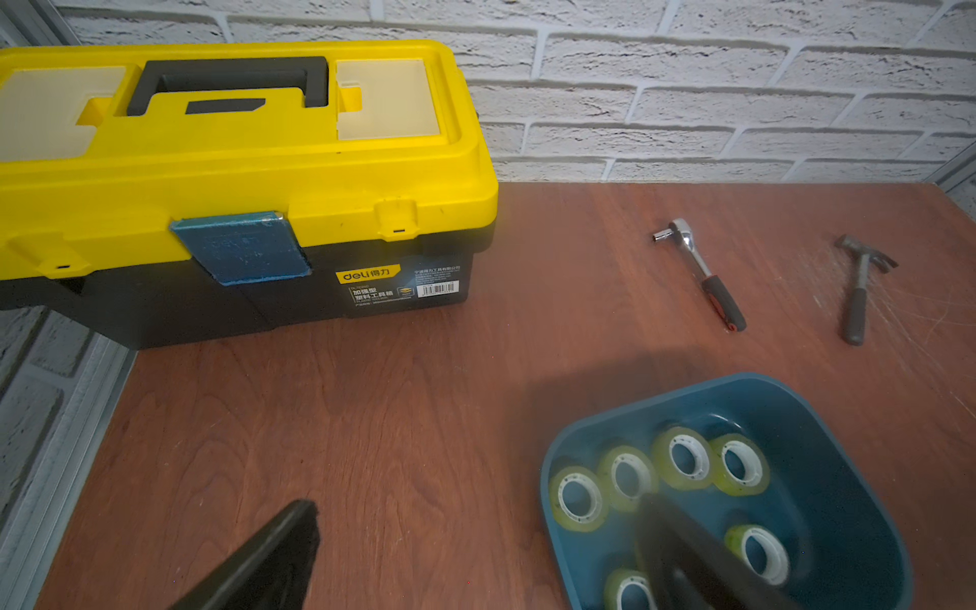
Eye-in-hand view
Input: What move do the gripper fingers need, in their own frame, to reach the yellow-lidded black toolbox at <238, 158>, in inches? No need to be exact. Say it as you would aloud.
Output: six inches to the left, three inches up, six inches forward
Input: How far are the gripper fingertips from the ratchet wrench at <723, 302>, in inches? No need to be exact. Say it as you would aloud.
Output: sixteen inches
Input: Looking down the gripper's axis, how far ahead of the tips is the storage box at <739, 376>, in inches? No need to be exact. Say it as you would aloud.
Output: seven inches
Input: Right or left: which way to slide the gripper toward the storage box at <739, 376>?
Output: right
